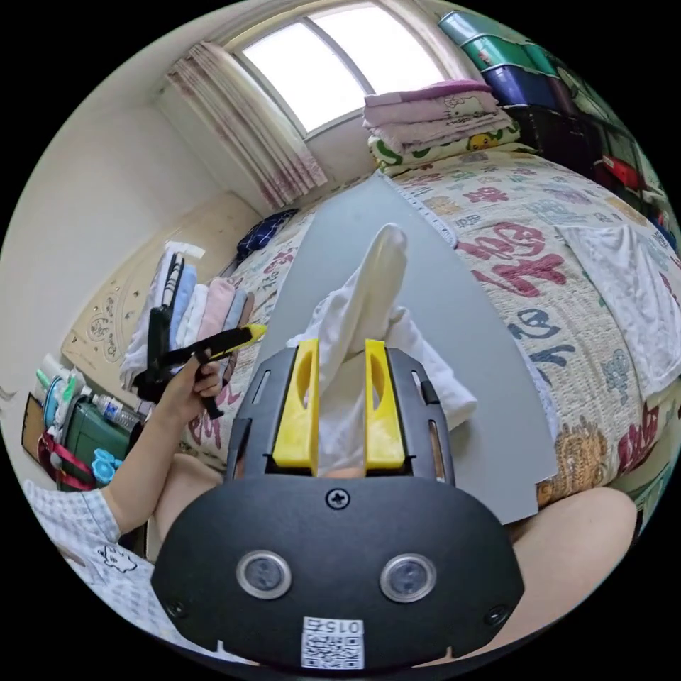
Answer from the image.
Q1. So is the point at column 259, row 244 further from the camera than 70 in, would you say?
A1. No

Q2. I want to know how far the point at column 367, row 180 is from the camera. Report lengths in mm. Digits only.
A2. 1184

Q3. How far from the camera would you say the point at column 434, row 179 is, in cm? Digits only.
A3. 65.6

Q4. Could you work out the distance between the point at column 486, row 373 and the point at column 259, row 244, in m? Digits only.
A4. 1.588

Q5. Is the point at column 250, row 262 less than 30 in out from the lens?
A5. No

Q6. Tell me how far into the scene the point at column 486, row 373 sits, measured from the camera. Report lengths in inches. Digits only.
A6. 7.8

